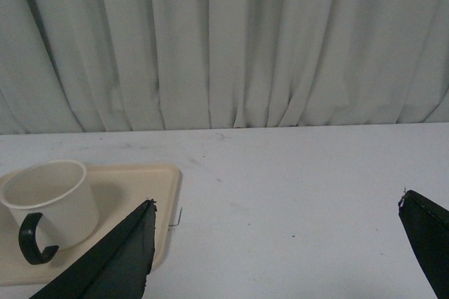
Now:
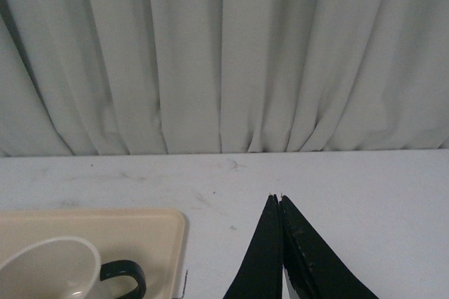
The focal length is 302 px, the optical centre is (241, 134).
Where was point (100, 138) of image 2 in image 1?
[108, 115]
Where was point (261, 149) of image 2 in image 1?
[245, 125]
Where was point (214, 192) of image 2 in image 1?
[204, 156]
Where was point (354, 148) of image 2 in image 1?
[324, 123]
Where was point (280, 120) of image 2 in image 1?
[259, 98]
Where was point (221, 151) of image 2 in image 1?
[210, 126]
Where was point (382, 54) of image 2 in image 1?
[338, 40]
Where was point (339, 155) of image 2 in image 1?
[310, 129]
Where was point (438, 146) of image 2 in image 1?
[395, 121]
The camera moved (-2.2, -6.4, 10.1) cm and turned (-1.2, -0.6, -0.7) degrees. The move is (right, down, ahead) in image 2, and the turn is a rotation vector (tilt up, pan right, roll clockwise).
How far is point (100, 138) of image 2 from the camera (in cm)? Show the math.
Match in image 1: (108, 115)
Lens distortion: small
Without the rotation = (108, 115) rotated by (1.2, 0.6, 0.7) degrees = (112, 107)
Shift in y = 107 - 138 = -31 px
Pixels from centre = 107 - 134 = -27 px
Depth = (focal length × move down - pixels from centre × move ahead) / shift = (302 × (-6.4) - (-27) × 10.1) / (-31) = (-1932.8 - (-272.7)) / (-31) = -1660.1 / (-31) = 53.6 cm
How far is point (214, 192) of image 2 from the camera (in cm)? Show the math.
Match in image 1: (204, 156)
Lens distortion: small
Without the rotation = (204, 156) rotated by (1.2, 0.6, 0.7) degrees = (207, 149)
Shift in y = 149 - 192 = -43 px
Pixels from centre = 149 - 134 = 15 px
Depth = (focal length × move down - pixels from centre × move ahead) / shift = (302 × (-6.4) - 15 × 10.1) / (-43) = (-1932.8 - 151.5) / (-43) = -2084.3 / (-43) = 48.5 cm
